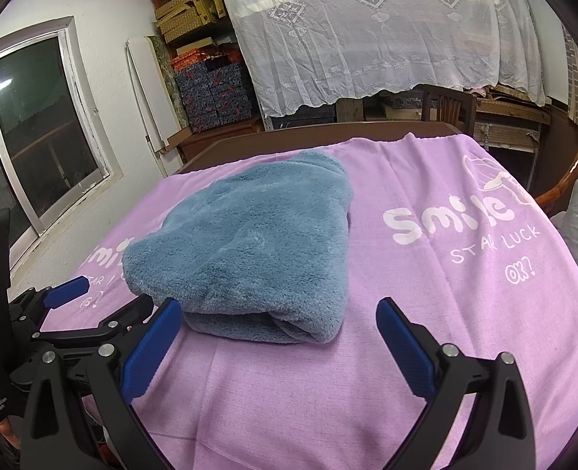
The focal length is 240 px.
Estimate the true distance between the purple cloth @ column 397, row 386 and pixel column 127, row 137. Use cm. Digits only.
157.8
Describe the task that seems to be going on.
The gripper seems to be handling or folding a blue-gray piece of fabric on a covered table.
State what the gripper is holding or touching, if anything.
The gripper is open and doesn't appear to be holding anything.
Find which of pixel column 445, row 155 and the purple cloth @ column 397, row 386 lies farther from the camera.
pixel column 445, row 155
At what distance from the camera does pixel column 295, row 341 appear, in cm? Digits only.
18.6
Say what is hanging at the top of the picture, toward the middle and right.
It is a white cloth with a lacy, scalloped edge.
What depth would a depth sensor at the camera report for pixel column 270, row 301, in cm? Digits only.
14.8
